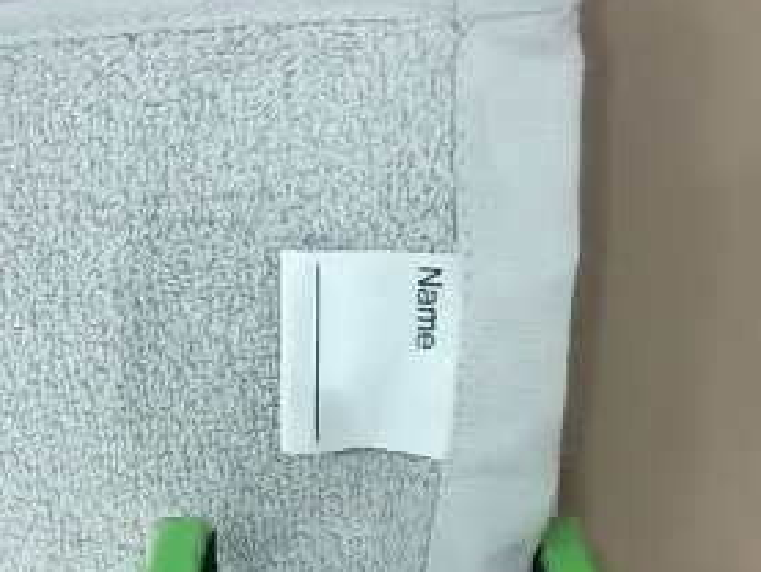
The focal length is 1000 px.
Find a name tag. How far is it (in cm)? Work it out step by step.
Pixel: (369, 347)
Opposite edges: (281, 354), (457, 354)
Span in pixels = 457 − 281 = 176 px
True span ≈ 2.6 cm
Distance from the camera = focal length × true span / span in pixels = 1000 × 2.6 / 176 = 14.8 cm
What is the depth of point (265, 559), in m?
0.159
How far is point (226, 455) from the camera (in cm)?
15.7
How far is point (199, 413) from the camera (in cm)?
15.8
